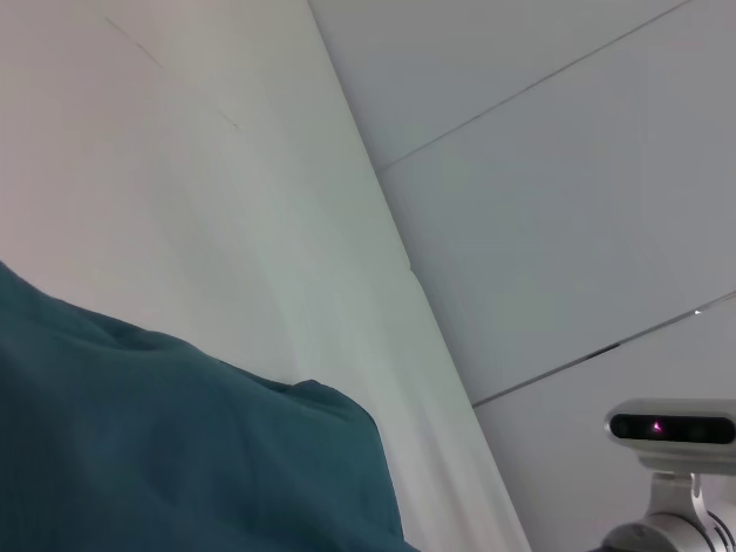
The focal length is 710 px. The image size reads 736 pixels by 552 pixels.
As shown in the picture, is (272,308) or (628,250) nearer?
(272,308)

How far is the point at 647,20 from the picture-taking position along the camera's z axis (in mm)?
994

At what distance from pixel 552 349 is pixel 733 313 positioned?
0.696 ft

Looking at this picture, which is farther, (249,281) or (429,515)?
(429,515)

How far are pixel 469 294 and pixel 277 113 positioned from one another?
1.309 ft

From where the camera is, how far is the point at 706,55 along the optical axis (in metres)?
0.95

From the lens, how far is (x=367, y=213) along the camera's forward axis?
903 mm

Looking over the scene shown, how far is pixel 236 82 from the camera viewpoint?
0.65 m

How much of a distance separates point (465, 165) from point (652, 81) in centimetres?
26.7

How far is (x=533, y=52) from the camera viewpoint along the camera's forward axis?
3.417 ft

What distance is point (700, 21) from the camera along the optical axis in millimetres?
966

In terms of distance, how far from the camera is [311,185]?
72.0 cm

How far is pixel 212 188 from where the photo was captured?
19.13 inches

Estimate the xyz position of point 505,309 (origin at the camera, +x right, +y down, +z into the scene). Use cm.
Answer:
(18.5, 4.6, 96.5)

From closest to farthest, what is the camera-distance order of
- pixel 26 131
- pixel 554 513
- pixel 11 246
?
1. pixel 11 246
2. pixel 26 131
3. pixel 554 513

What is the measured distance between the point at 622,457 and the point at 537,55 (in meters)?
0.57

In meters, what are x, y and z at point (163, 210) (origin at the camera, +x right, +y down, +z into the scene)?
(-0.116, -0.037, 0.406)

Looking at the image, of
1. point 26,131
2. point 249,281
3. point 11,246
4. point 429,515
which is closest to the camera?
point 11,246

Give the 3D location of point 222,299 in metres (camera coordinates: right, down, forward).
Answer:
(-0.086, 0.014, 0.420)

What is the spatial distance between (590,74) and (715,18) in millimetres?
169

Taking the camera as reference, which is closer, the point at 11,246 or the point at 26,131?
the point at 11,246

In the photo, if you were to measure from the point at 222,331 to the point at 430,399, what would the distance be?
1.284 feet

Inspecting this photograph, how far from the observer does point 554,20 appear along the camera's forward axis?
1041 mm
